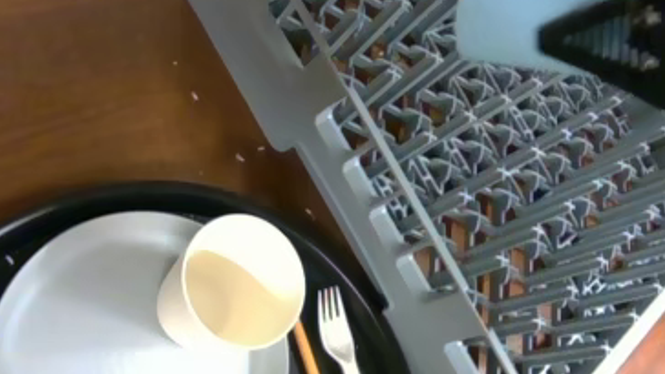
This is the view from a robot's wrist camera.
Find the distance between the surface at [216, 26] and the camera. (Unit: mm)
478
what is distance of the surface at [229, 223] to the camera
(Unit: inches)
13.4
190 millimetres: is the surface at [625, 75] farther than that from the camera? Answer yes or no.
yes
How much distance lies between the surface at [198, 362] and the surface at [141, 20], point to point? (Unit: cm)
26.7
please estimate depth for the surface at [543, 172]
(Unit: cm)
62.3
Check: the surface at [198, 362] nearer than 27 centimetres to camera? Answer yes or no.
no
